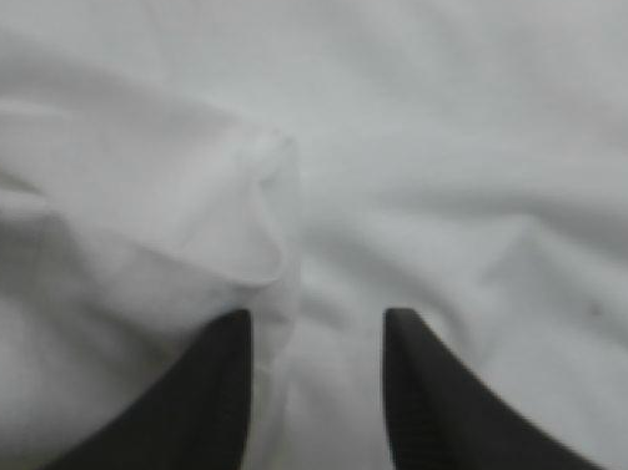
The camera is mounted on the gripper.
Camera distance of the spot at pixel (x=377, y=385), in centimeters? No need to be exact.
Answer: 16 centimeters
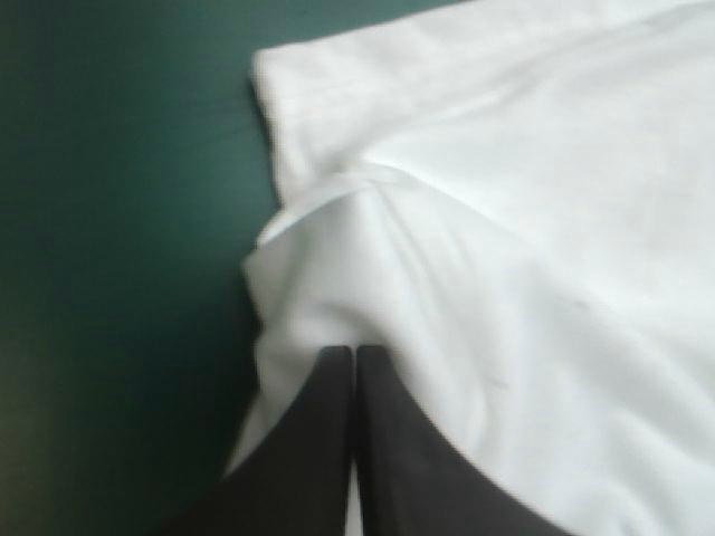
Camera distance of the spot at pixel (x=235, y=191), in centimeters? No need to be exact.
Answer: 17 centimeters
